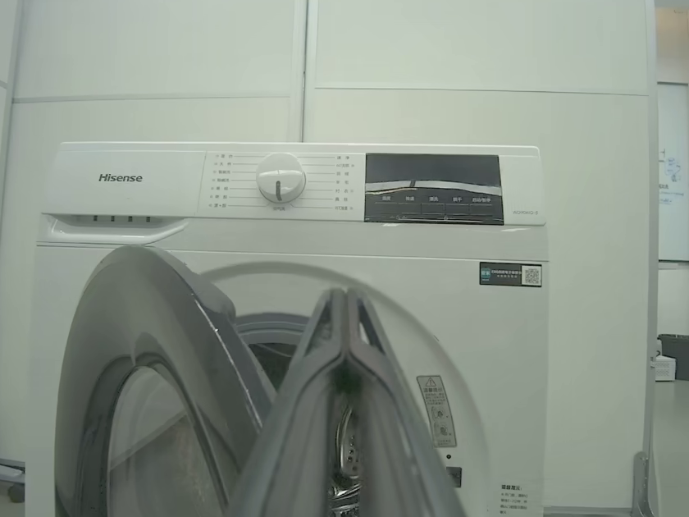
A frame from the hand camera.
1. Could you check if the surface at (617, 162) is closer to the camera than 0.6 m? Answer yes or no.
No.
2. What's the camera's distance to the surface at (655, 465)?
Approximately 1.124 m.
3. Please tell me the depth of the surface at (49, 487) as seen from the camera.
0.421 m from the camera.
